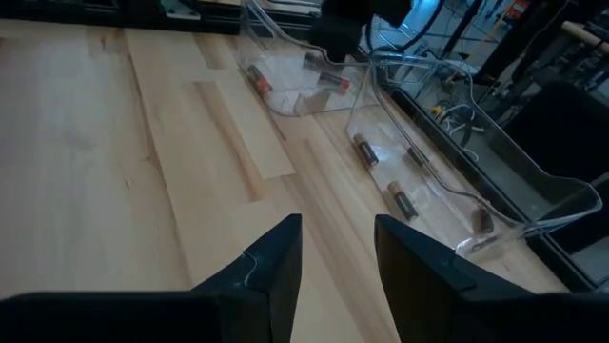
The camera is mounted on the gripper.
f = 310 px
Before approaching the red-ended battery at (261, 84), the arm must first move 76 mm to the left and 20 mm up.
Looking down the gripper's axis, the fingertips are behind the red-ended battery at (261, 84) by 356 mm.
